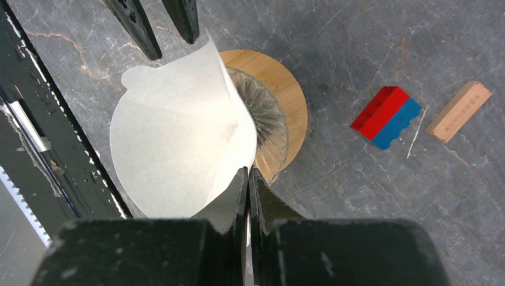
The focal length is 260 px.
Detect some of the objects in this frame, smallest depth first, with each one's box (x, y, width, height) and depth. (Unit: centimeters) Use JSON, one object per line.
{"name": "round wooden board", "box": [220, 49, 88, 118], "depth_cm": 21.8}
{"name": "red toy brick", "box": [350, 86, 60, 54], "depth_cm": 28.4}
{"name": "blue toy brick", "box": [372, 98, 49, 52], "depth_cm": 28.5}
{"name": "wooden block", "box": [425, 81, 67, 62], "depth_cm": 29.7}

